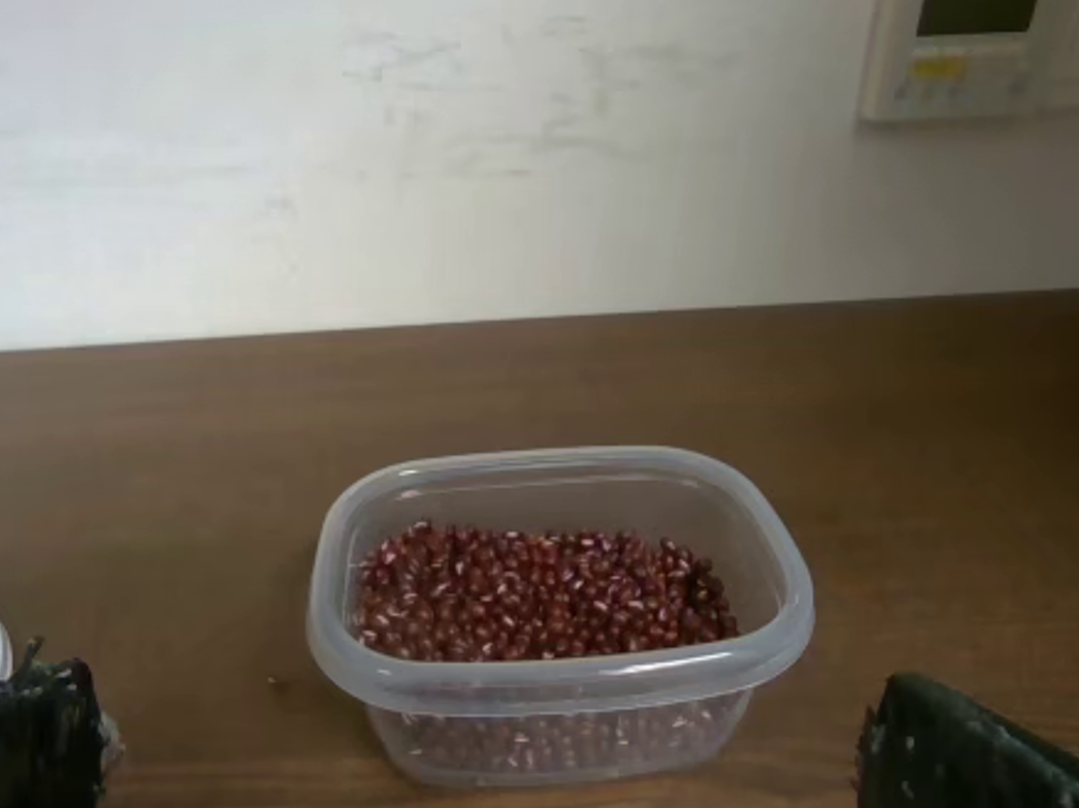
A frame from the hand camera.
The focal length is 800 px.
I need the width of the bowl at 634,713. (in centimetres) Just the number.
15.3

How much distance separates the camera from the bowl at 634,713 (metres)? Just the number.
0.246

